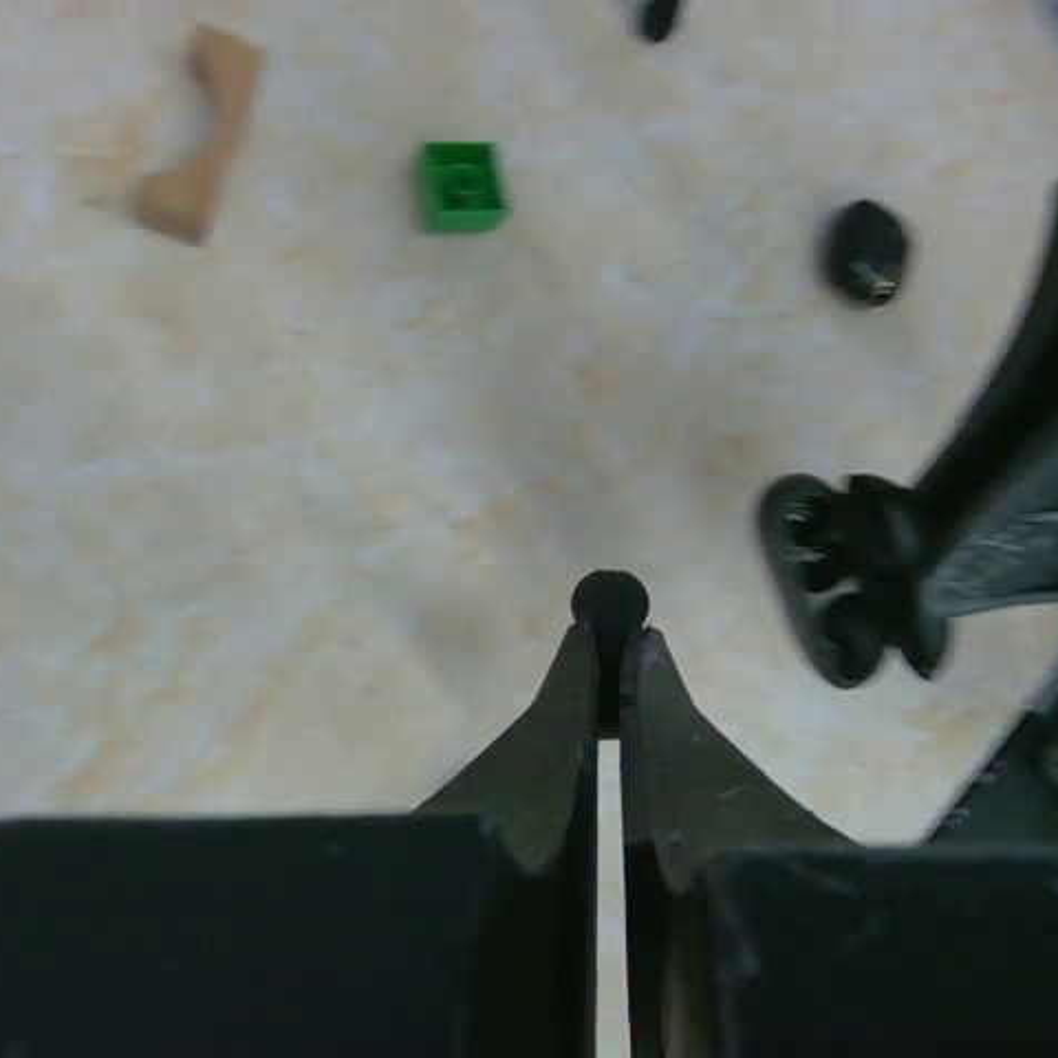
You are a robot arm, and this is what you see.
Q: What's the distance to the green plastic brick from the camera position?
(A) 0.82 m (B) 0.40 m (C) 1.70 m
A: B
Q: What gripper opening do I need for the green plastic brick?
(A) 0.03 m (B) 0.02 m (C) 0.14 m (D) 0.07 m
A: A
